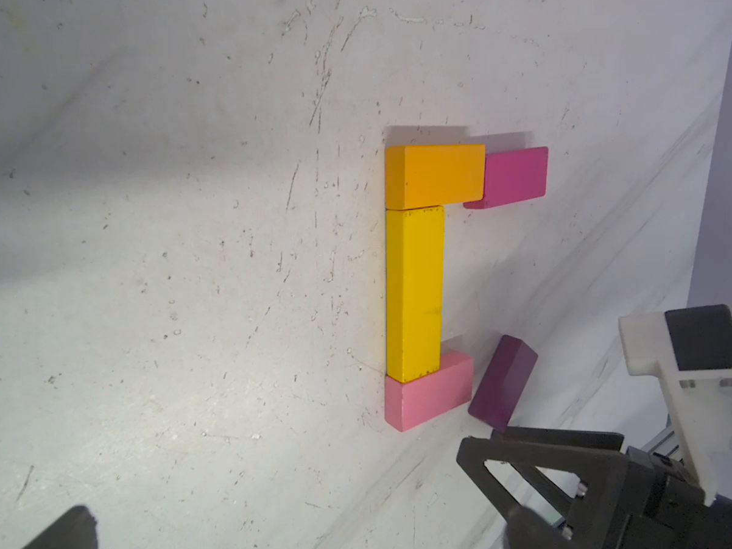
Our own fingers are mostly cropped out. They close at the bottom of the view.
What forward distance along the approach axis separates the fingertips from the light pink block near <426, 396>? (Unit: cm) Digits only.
13.1
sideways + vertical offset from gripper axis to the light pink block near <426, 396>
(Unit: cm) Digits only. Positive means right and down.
(+7.2, +7.2)
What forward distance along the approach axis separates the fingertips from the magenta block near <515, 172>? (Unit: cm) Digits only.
18.9
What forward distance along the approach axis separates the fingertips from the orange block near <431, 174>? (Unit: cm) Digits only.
15.4
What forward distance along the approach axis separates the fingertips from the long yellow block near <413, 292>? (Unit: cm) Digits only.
13.8
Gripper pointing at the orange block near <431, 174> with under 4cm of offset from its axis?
No.
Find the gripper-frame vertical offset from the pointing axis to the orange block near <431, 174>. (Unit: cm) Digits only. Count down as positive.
-4.5
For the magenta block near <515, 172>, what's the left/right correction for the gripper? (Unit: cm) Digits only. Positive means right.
+12.6
